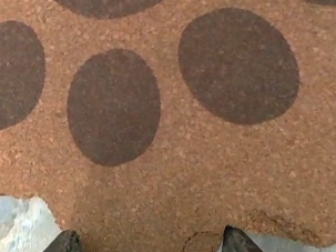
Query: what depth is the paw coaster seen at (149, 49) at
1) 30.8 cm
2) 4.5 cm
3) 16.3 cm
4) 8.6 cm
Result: 4
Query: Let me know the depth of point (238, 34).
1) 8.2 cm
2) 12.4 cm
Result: 1
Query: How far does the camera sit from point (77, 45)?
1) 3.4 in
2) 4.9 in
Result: 1
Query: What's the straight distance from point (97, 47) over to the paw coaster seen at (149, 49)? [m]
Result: 0.011 m
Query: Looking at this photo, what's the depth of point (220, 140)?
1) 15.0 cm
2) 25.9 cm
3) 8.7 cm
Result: 3
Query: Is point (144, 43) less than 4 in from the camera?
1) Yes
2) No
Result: 1
